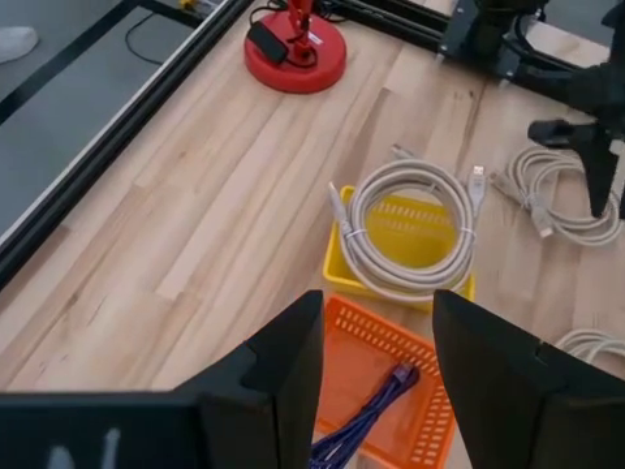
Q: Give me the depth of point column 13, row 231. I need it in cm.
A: 45.5 cm
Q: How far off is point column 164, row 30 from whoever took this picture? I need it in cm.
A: 193.1 cm
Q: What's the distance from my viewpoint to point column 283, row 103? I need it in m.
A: 0.588 m
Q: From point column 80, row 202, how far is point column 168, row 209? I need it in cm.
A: 9.7 cm
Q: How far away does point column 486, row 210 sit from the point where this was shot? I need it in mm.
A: 529 mm
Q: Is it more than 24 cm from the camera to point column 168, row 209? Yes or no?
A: yes
